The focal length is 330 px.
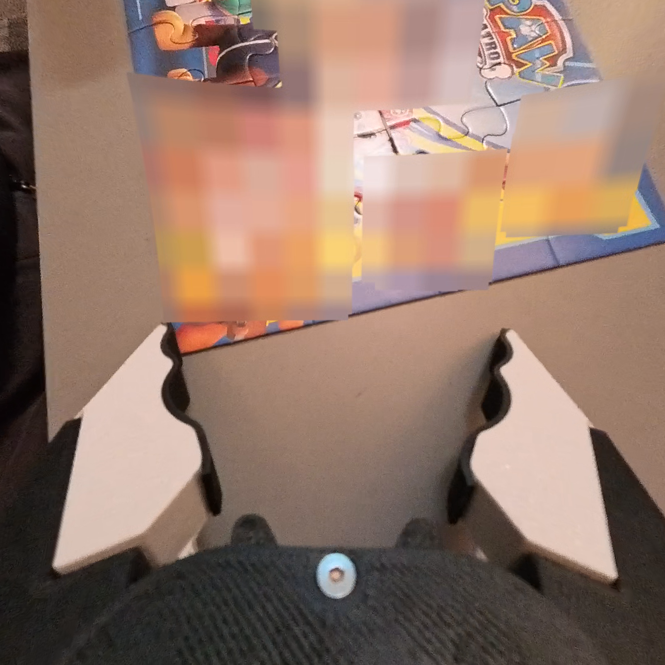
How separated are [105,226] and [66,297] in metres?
0.037

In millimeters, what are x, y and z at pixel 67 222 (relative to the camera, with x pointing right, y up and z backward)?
(-122, 50, -160)

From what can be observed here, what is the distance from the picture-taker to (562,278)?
150 mm

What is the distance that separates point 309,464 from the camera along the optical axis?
132 millimetres

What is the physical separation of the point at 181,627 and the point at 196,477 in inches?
1.05

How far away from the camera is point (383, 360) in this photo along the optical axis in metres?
0.142

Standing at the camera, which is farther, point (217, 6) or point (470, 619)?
point (217, 6)

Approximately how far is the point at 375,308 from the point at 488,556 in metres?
0.100

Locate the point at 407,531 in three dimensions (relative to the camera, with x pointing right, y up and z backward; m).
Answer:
(0.013, -0.035, -0.057)

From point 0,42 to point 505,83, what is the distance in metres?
1.704

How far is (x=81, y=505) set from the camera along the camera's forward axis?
0.204 feet

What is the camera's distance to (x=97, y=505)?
0.062m

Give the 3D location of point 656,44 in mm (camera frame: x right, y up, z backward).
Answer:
(174, 153, -181)

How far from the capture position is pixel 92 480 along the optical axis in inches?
2.63

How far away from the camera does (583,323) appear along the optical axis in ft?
0.475

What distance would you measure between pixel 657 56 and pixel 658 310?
0.143 meters

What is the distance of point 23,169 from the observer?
0.246m

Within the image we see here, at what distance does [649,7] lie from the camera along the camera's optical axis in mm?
187

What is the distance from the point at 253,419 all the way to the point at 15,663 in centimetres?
9.4

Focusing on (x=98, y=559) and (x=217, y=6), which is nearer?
(x=98, y=559)
